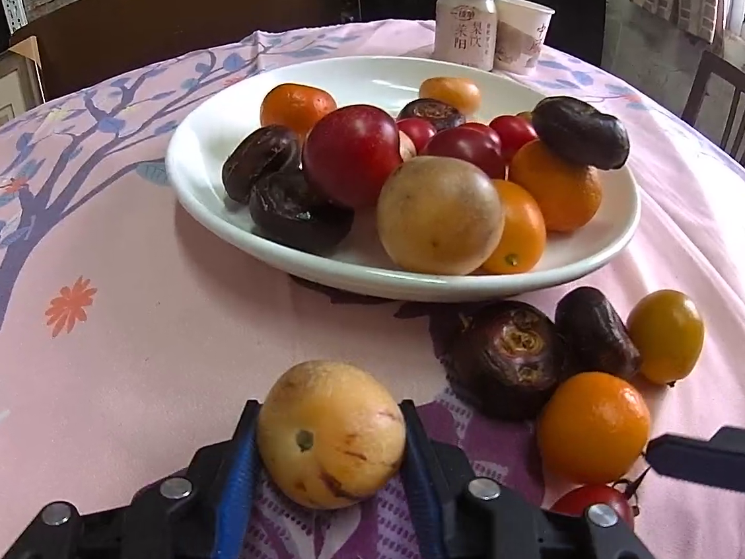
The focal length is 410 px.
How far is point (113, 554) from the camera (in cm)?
6.2
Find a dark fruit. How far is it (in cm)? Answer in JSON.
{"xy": [273, 147], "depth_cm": 16.3}
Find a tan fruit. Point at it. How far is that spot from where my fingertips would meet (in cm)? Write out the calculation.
Where the fingertips would meet: pixel (327, 418), depth ≈ 13.1 cm
Tan fruit: pixel (328, 424), depth ≈ 9.3 cm
Forward = object depth − fingertip depth = 9.3 − 13.1 = -3.8 cm
Right of the fingertips ≈ 0.0 cm
Down from the fingertips ≈ -0.9 cm
Total distance = √(forward² + right² + down²) = √((-3.8)² + 0.0² + (-0.9)²) = 3.9 cm
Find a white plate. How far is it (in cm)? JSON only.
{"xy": [203, 141], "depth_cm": 20.4}
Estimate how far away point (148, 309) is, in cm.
16.3
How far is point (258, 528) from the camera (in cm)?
10.9
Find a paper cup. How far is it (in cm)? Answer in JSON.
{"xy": [523, 21], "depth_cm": 30.1}
